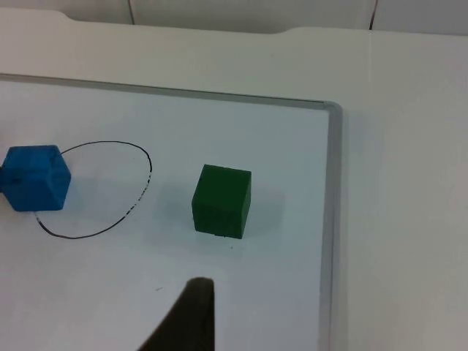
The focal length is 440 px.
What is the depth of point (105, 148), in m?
0.528
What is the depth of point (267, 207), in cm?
46.2
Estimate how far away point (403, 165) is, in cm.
49.9
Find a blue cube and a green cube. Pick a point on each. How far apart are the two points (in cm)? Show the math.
Blue cube: at (36, 178), depth ≈ 42.9 cm
Green cube: at (221, 201), depth ≈ 40.4 cm
Offset in the image plane ≈ 17.9 cm
Depth offset = 42.9 - 40.4 = 2.5 cm
Straight-line distance = √(offset in the image plane² + depth offset²) = √(17.9² + 2.5²) = 18.1 cm
